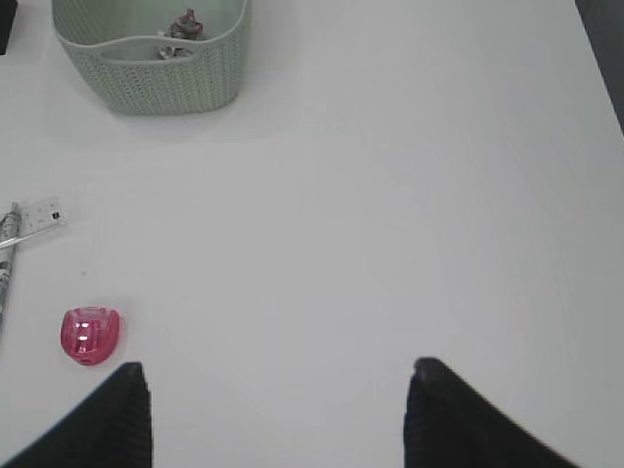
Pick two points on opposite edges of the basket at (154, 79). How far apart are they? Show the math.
True size ≈ 13.7 cm
Edge pixels: (66, 53), (246, 53)
Apparent size = 246 - 66 = 180 px
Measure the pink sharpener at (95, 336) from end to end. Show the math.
True size ≈ 4.0 cm
Edge pixels: (60, 336), (119, 336)
Apparent size = 119 - 60 = 59 px
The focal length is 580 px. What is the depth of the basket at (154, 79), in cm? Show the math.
Depth = focal length * true size / apparent size = 580 * 13.7 / 180 = 44.1 cm
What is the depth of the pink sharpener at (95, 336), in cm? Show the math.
Depth = focal length * true size / apparent size = 580 * 4.0 / 59 = 39.3 cm
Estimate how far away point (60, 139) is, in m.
0.512
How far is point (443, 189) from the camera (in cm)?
47.9
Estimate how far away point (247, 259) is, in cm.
45.5
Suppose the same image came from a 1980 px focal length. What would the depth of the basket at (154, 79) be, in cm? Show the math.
Depth = focal length * true size / apparent size = 1980 * 13.7 / 180 = 150.7 cm
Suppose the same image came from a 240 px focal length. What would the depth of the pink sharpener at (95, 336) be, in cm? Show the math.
Depth = focal length * true size / apparent size = 240 * 4.0 / 59 = 16.3 cm
